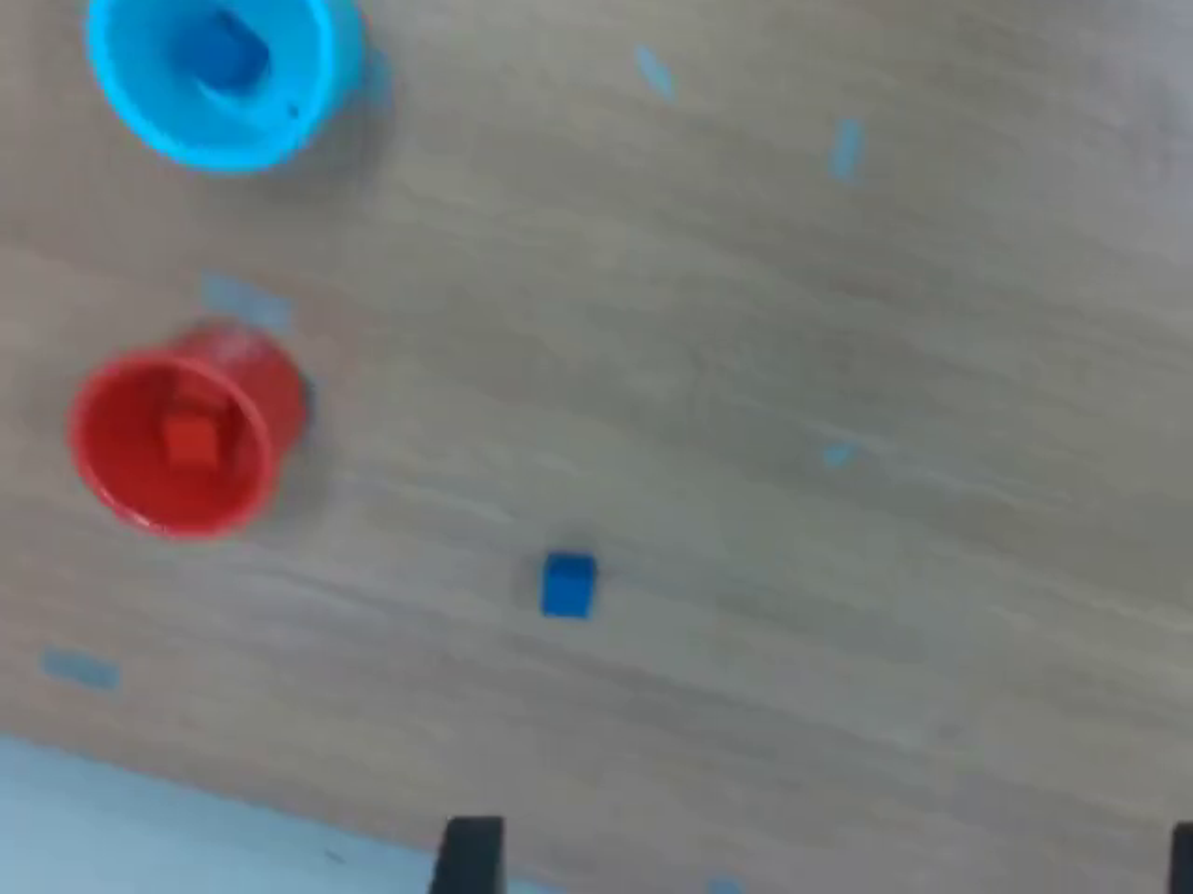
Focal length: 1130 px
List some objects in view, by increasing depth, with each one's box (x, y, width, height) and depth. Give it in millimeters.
1. blue cup: [88, 0, 279, 175], 495 mm
2. red cup: [69, 320, 239, 218], 575 mm
3. red cube: [162, 408, 60, 63], 575 mm
4. blue cube: [541, 551, 55, 69], 589 mm

